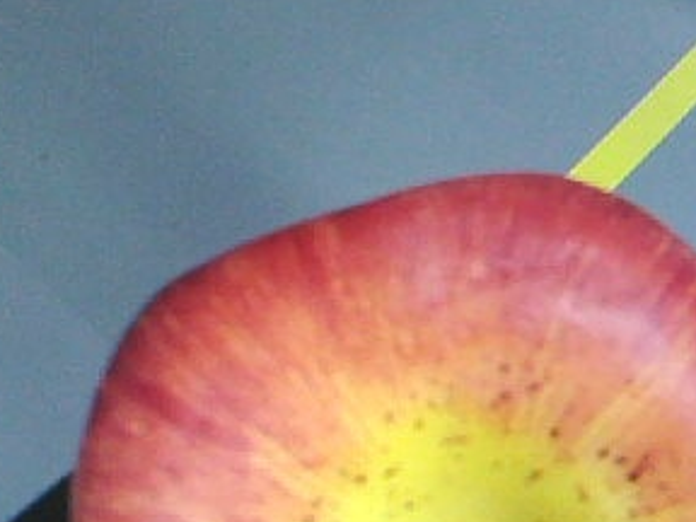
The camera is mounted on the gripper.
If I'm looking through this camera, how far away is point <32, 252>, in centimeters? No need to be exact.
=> 145
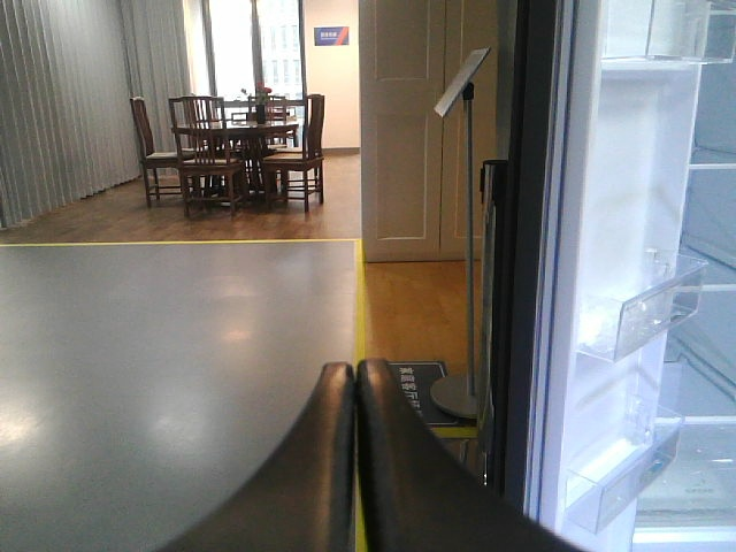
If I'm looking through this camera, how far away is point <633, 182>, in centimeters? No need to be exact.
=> 85
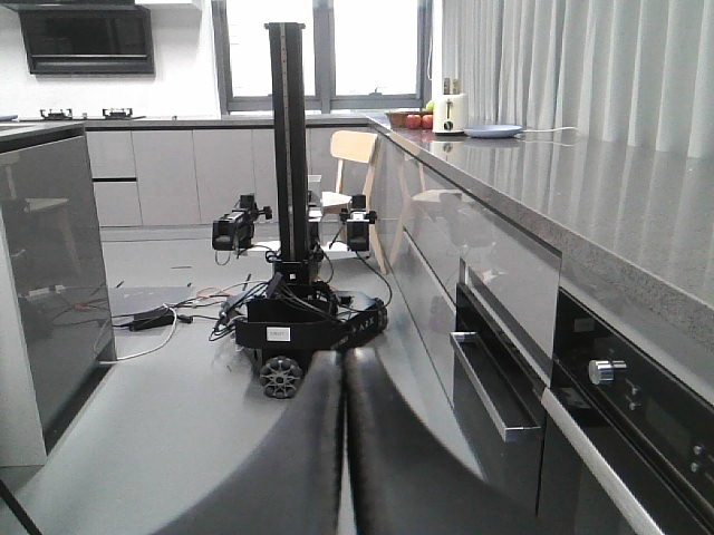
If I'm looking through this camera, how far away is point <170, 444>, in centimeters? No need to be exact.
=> 171
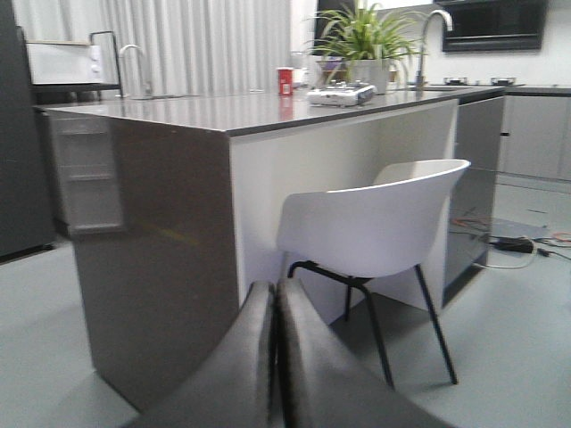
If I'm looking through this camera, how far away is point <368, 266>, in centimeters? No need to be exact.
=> 126
